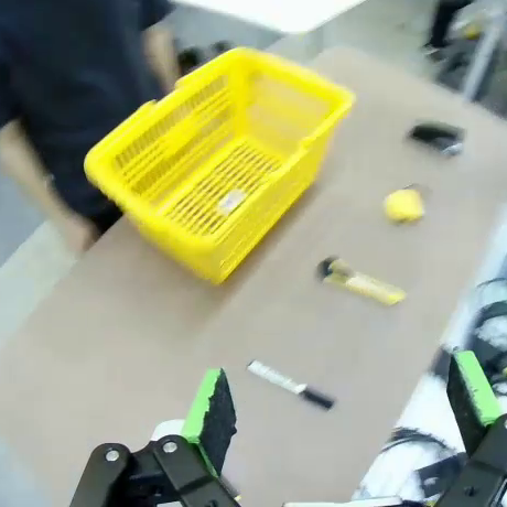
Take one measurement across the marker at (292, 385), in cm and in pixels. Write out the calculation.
Real size ≈ 14.0 cm
Edge pixels: (248, 364), (333, 406)
Size in pixels = √((333 − 248)² + (406 − 364)²) = 95 px
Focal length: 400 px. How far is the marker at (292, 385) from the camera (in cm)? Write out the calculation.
Distance from the camera = focal length × real size ÷ size in pixels = 400 × 14.0 ÷ 95 = 58.9 cm
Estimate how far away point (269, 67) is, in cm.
63.6
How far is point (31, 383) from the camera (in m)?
0.508
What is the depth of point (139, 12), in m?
0.634
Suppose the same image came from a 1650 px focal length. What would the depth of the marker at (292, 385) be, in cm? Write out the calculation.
Distance from the camera = focal length × real size ÷ size in pixels = 1650 × 14.0 ÷ 95 = 243.2 cm
